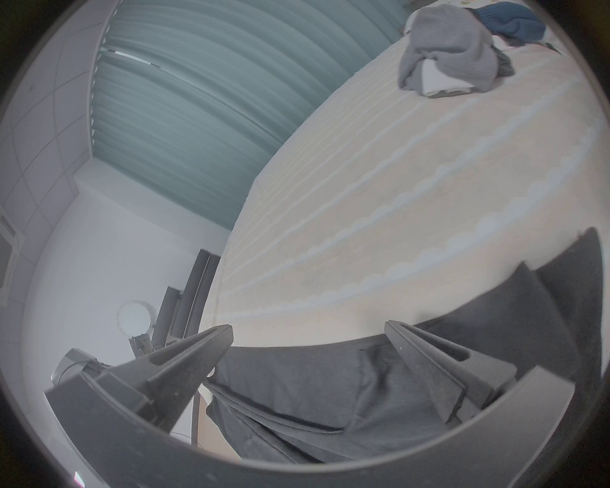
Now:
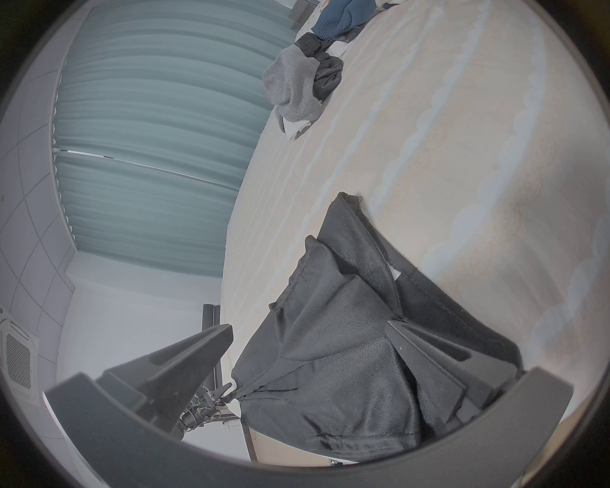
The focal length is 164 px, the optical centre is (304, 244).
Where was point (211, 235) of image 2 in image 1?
[234, 182]
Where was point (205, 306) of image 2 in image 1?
[201, 251]
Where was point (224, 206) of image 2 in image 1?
[260, 156]
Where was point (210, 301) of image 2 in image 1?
[208, 249]
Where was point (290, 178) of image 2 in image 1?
[429, 140]
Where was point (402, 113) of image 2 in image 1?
out of view
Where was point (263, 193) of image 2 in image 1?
[343, 148]
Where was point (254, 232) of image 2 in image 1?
[309, 194]
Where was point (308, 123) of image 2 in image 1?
[467, 88]
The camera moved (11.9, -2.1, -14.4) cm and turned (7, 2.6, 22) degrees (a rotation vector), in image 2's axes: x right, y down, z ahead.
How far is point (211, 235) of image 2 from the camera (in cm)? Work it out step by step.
Match in image 1: (234, 182)
Lens distortion: too large to triangulate
Depth: about 182.0 cm
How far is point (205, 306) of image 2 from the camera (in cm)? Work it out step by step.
Match in image 1: (201, 251)
Lens distortion: too large to triangulate
Depth: about 206.2 cm
